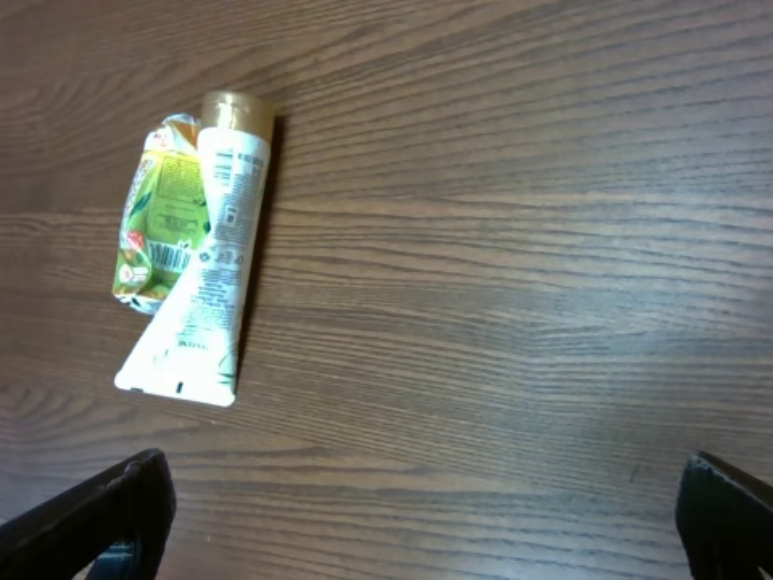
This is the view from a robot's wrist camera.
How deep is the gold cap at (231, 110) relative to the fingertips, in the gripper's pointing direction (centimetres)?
28.3 centimetres
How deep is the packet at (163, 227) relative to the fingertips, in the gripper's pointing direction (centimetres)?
27.7 centimetres
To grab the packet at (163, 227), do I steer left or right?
Left
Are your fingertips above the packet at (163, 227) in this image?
No
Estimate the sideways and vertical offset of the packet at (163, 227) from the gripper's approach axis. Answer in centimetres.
18.4 centimetres to the left and 4.3 centimetres down
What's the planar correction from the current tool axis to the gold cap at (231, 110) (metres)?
0.126 metres to the left and 0.035 metres up
